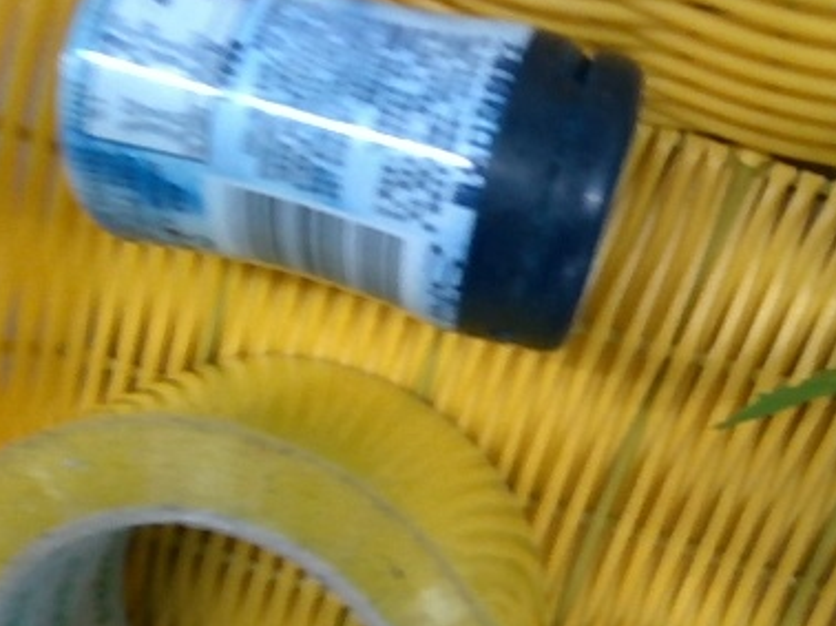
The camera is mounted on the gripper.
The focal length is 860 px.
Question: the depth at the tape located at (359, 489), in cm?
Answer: 12.8

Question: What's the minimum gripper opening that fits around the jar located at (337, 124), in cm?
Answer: 4.1

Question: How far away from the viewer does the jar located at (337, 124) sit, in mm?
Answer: 116

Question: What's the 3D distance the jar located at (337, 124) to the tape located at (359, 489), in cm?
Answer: 5.3

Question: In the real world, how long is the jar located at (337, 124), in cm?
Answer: 7.7

